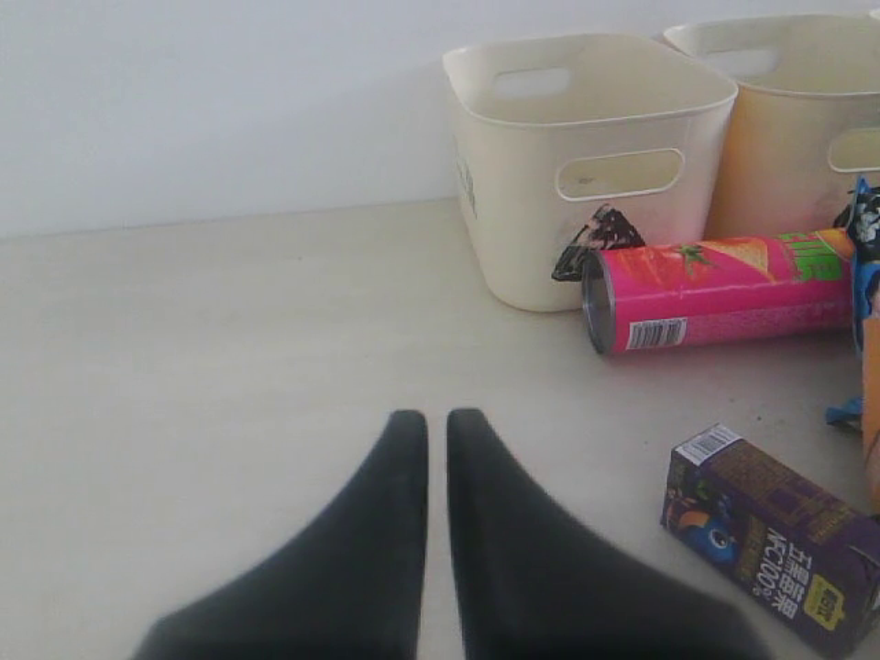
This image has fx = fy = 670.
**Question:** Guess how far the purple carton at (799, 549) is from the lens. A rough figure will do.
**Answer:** The depth is 10in.

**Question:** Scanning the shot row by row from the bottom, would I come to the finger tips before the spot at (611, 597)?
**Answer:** No.

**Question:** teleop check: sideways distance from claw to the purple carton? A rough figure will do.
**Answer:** 5in right, approximately.

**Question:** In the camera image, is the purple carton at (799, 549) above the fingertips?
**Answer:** No.

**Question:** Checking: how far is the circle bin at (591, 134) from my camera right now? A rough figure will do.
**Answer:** The depth is 16in.

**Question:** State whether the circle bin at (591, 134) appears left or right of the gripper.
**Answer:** Right for the circle bin at (591, 134).

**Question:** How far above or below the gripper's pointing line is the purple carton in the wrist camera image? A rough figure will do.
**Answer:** Just 4in down.

